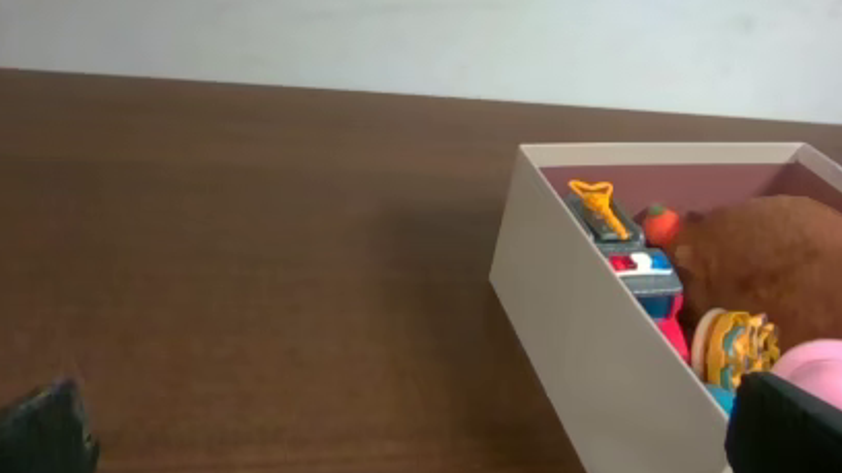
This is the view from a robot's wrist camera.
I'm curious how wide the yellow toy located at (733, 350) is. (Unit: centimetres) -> 4.0
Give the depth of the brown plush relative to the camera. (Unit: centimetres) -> 33.5
